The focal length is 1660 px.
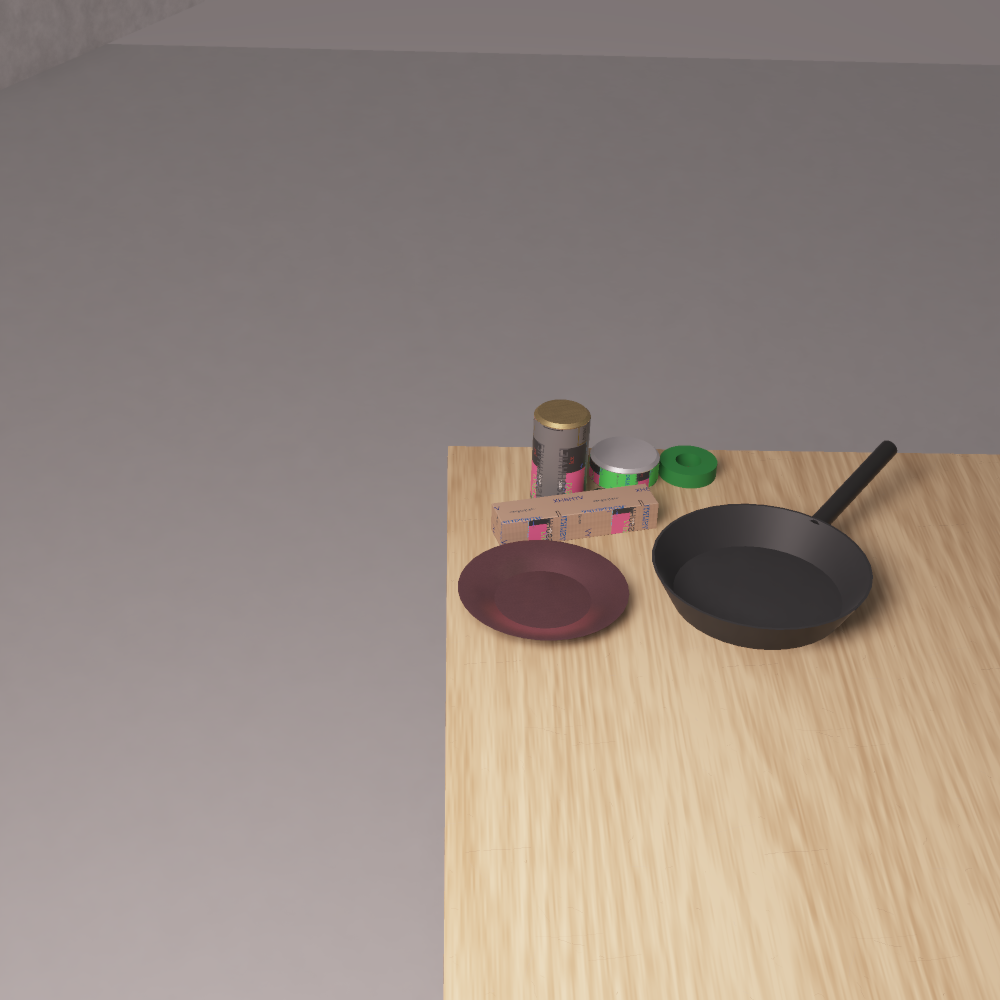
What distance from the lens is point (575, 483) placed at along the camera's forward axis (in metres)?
1.946

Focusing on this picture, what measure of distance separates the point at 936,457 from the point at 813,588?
14.22 inches

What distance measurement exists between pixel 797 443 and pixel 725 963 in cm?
250.3

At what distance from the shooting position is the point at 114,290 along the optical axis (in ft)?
14.264

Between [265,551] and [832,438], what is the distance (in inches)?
52.82

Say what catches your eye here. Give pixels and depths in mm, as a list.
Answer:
- plate (543,590): 1828 mm
- pan (768,568): 1877 mm

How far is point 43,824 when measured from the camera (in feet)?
8.831

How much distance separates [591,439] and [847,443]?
0.587 m

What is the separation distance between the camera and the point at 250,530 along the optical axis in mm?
3425

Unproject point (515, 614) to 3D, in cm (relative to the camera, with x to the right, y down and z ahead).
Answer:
(1.7, 12.3, 178.9)

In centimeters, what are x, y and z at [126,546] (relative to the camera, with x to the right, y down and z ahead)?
(-75.6, 9.4, 336.2)

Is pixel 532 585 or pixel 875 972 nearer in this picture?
pixel 875 972

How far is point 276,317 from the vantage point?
4.246 m

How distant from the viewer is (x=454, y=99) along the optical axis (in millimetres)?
5672

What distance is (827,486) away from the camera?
203.7cm

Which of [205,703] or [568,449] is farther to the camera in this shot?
[205,703]

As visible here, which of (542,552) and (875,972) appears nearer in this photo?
(875,972)

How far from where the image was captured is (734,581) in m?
1.854
